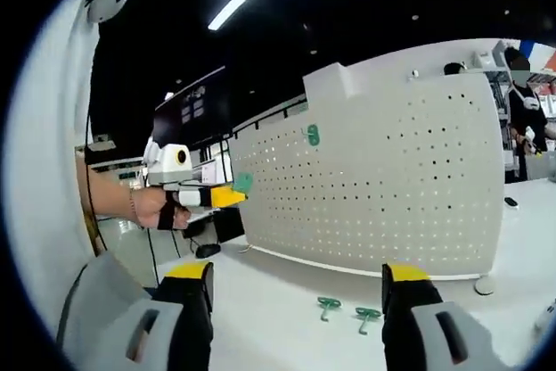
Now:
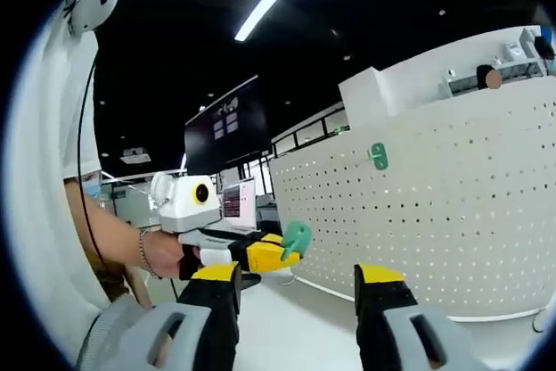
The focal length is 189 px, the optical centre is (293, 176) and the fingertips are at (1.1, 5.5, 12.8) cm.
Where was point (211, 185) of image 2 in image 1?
[186, 151]
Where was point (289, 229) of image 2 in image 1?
[238, 176]
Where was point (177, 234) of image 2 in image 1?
[162, 185]
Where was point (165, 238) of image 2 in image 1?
[152, 191]
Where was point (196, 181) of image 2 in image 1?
[177, 148]
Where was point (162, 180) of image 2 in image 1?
[153, 147]
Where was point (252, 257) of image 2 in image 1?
[214, 195]
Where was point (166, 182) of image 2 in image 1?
[155, 148]
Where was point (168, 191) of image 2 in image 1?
[157, 154]
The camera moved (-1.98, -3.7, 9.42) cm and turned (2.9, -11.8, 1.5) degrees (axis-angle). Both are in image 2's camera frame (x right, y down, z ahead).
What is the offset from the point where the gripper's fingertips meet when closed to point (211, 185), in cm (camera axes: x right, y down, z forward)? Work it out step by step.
In image 1: (186, 151)
Lens distortion: too large to triangulate
Depth ≈ 22.6 cm
Right of the camera ≈ -10.6 cm
Down from the camera ≈ 1.0 cm
From the fingertips = (right, down, depth) - fingertips = (-10.6, 1.0, 22.6) - (1.1, 5.5, 12.8) = (-11.7, -4.5, 9.8) cm
Is that point where the fingertips would close? no
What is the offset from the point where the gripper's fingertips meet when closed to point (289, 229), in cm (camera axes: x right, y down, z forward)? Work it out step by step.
In image 1: (238, 176)
Lens distortion: small
Corrected for the turn = (238, 176) rotated by (-2.9, 11.8, -1.5) degrees = (278, 186)
Shift in y = 186 - 229 = -43 px
Pixels from centre = 186 - 176 = 10 px
Depth = (focal length * move down - pixels from centre * move ahead) / shift = (189 * (-3.7) - 10 * 9.42) / (-43) = (-699.3 - 94.2) / (-43) = -793.5 / (-43) = 18.5 cm
Right of the camera = (x - centre x) * depth / focal length = (289 - 293) * 18.5 / 189 = -0.4 cm
Down from the camera = (y - centre y) * depth / focal length = (229 - 176) * 18.5 / 189 = 5.2 cm
From the fingertips = (right, down, depth) - fingertips = (-0.4, 5.2, 18.5) - (1.1, 5.5, 12.8) = (-1.5, -0.3, 5.7) cm
Is that point where the fingertips would close? no
